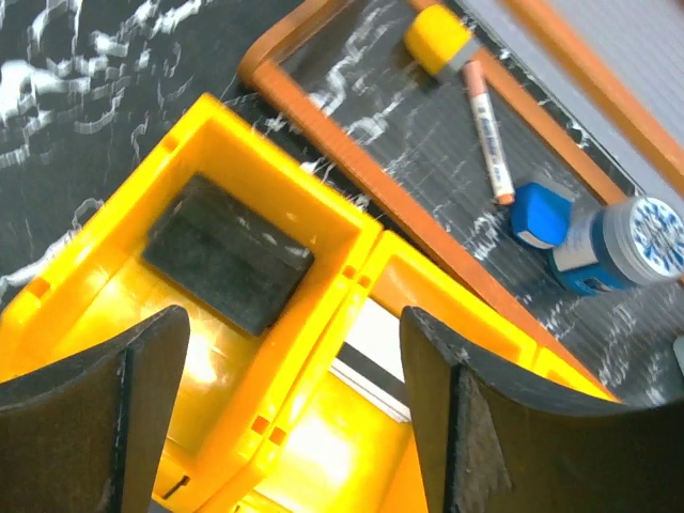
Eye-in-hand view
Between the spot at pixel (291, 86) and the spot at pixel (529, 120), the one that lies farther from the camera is the spot at pixel (529, 120).
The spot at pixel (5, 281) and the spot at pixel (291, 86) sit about 21.5 cm from each other.
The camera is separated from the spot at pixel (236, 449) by 20.1 cm.
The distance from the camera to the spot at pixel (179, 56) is 31.9 cm.
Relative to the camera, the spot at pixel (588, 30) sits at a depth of 24.6 cm.
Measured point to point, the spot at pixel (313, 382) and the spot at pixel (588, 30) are 22.8 cm apart.
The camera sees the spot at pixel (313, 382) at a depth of 22.2 cm.
